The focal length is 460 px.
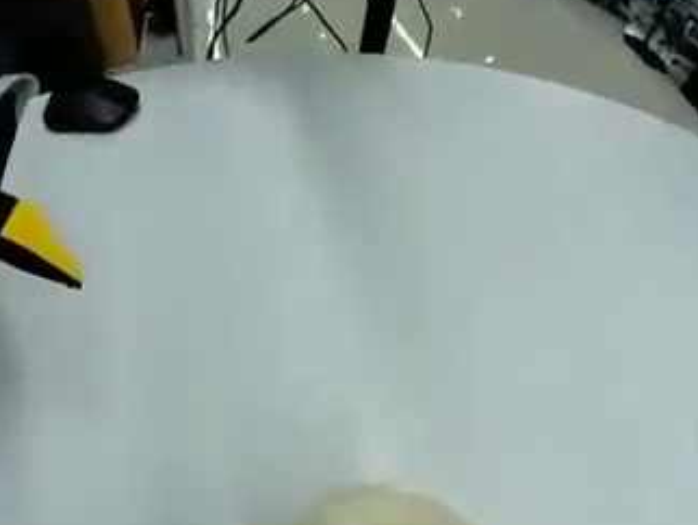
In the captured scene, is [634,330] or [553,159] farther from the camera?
[553,159]

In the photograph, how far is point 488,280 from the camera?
334 mm

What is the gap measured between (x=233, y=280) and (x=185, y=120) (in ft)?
0.587

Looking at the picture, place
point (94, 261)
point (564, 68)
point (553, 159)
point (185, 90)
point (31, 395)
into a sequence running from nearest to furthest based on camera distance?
1. point (31, 395)
2. point (94, 261)
3. point (185, 90)
4. point (553, 159)
5. point (564, 68)

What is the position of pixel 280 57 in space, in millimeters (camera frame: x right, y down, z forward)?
(-61, -226, 458)

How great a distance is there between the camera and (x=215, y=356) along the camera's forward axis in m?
0.260

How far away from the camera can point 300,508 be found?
0.722 ft

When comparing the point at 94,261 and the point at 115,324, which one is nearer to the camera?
the point at 115,324

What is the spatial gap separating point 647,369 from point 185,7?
179.0 cm

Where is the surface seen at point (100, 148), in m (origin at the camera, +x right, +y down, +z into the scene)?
(-0.204, -0.111, 0.346)

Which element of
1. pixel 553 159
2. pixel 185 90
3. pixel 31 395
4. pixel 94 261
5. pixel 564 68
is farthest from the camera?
pixel 564 68

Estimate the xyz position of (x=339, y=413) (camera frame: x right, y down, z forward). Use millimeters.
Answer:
(-5, 87, 255)

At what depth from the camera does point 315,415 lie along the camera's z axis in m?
0.252

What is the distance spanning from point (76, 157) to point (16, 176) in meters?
0.058

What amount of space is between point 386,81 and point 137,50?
63.09 inches

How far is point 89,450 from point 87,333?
77 mm

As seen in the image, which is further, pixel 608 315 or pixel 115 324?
pixel 608 315

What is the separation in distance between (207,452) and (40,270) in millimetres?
135

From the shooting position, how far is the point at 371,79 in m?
0.458

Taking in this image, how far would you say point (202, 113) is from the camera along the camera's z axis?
385 mm

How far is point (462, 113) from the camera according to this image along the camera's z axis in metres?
0.453

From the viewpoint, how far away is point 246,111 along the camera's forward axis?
394 millimetres

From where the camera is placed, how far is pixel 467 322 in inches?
12.17
